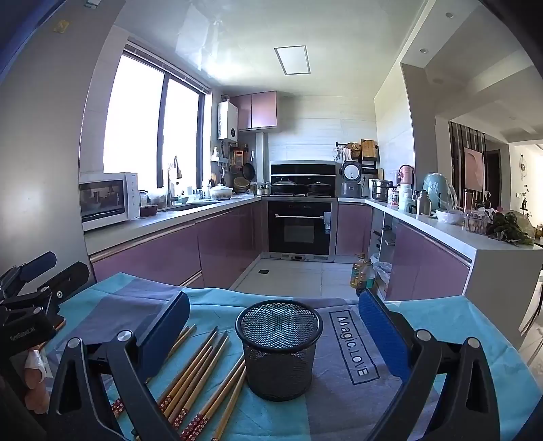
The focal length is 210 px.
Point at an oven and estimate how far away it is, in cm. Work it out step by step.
Position in the image: (300, 222)
Edge pixels: (267, 226), (335, 230)
Span in the image = √((335 − 267)² + (230 − 226)²) = 68 px
Actual span ≈ 80.2 cm
Depth = focal length × actual span ÷ span in the image = 210 × 80.2 ÷ 68 = 247.7 cm
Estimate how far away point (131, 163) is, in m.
1.286
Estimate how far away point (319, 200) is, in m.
2.288
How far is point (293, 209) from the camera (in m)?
2.391
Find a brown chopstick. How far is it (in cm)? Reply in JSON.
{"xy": [202, 380], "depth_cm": 20.0}
